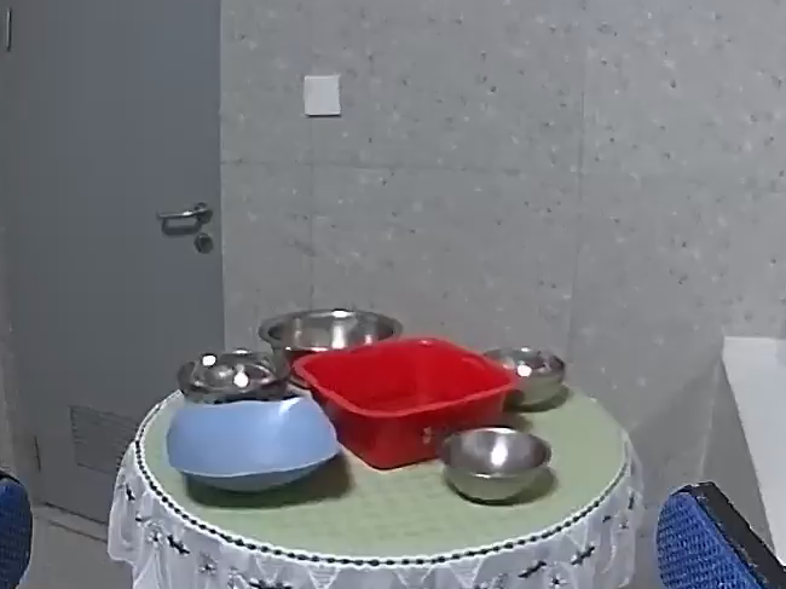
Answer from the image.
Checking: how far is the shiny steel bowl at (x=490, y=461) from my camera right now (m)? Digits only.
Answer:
0.651
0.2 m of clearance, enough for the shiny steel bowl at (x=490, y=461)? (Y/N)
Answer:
Y
